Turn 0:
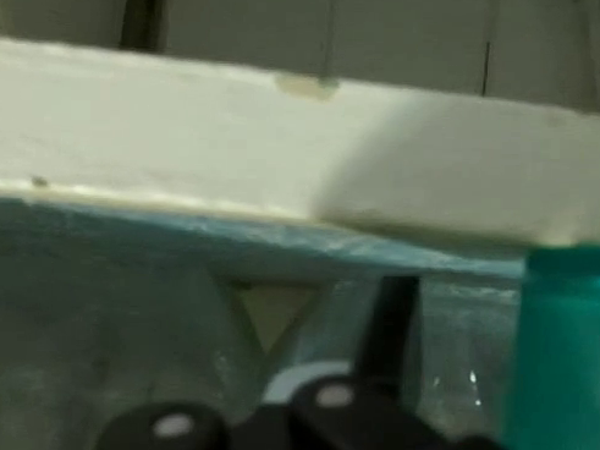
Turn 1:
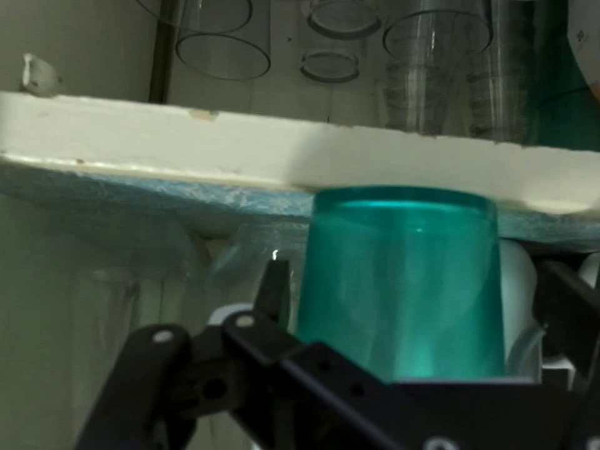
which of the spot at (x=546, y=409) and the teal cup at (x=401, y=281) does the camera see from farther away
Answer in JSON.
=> {"result": "teal cup at (x=401, y=281)"}
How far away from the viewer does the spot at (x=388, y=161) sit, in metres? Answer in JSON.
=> {"result_m": 0.152}
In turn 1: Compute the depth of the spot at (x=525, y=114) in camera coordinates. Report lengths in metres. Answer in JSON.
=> {"result_m": 0.436}
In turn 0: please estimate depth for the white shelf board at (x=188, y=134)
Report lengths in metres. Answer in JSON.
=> {"result_m": 0.138}
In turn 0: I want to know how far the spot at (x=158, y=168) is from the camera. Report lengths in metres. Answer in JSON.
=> {"result_m": 0.138}
